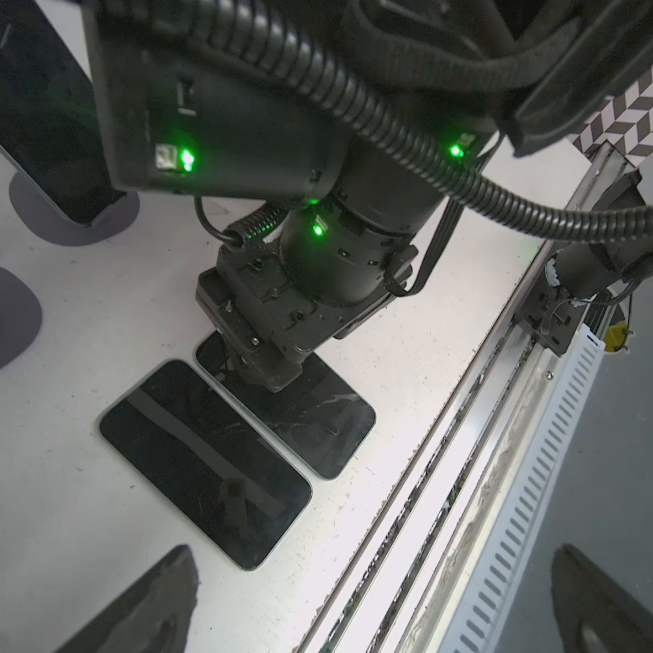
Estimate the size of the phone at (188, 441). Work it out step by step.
Real size ≈ 14.6 cm
Edge pixels: (134, 389), (283, 534)
Apparent size = √((283 - 134)² + (534 - 389)²) = 208 px
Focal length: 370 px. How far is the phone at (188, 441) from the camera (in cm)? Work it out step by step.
Depth = focal length · real size / apparent size = 370 · 14.6 / 208 = 26.0 cm
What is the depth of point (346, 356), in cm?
33.7
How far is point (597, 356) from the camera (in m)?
0.44
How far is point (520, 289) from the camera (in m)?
0.43
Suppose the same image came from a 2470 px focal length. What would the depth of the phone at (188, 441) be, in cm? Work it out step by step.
Depth = focal length · real size / apparent size = 2470 · 14.6 / 208 = 173.4 cm
